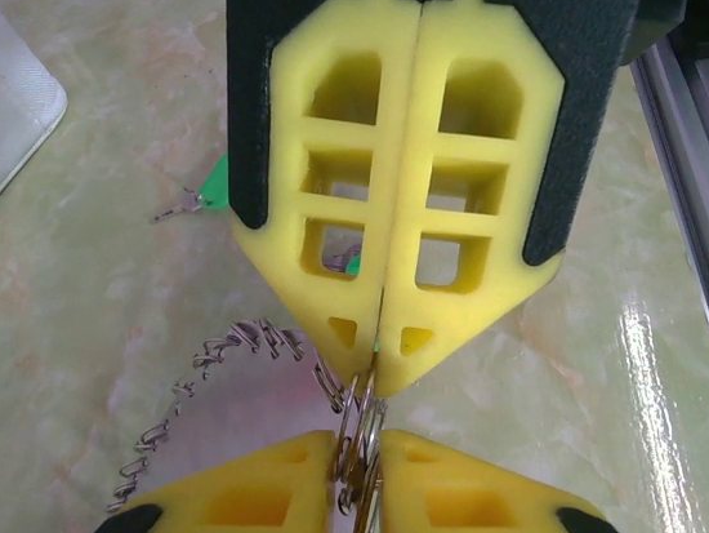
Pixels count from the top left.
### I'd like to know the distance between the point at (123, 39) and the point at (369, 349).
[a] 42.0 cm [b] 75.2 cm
a

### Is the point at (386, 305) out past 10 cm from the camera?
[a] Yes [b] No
b

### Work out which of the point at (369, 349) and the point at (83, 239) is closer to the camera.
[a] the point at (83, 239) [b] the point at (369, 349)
b

